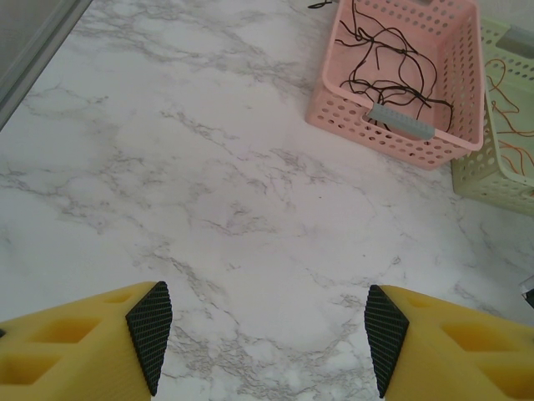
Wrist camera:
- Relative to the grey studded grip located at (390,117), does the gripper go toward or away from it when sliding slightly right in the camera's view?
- Toward
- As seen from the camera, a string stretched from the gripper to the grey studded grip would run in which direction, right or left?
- Right
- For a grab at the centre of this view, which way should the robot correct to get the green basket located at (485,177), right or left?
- Right
